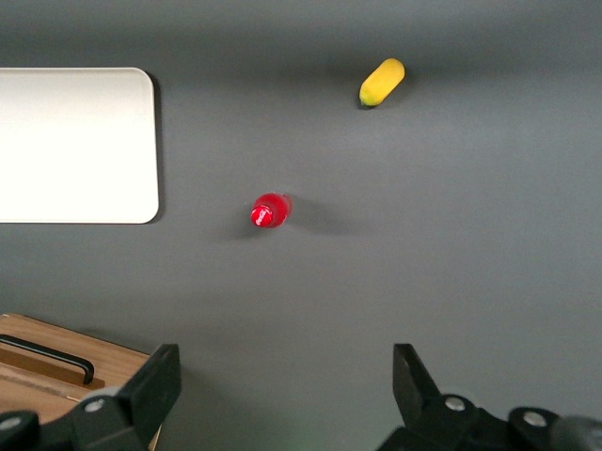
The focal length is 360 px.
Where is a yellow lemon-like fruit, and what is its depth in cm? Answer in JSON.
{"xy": [380, 81], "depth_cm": 56.8}
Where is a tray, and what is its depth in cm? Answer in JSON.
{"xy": [75, 146], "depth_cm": 63.5}
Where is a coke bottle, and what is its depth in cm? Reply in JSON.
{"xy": [270, 209], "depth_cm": 47.3}
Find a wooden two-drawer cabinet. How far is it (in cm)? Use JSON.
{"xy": [57, 356], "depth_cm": 54.9}
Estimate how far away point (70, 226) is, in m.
0.654
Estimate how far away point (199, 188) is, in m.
0.641
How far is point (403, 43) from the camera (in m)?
0.606
